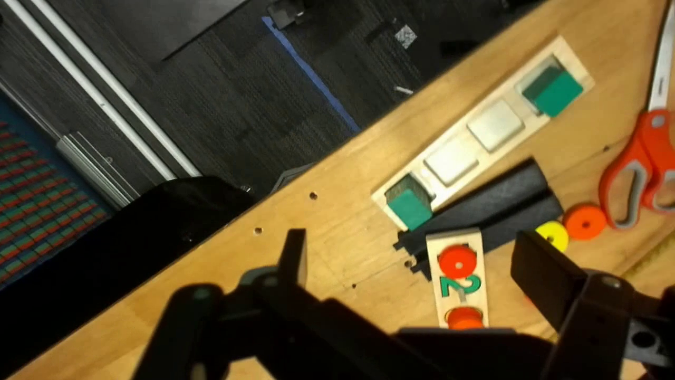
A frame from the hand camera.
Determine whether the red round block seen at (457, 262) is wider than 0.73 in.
yep
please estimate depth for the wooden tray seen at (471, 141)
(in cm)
36.4
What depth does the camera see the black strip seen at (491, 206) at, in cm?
38.3
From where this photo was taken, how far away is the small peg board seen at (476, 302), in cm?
41.6
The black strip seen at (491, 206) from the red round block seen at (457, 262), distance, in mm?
64
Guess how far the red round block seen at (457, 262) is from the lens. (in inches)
15.1
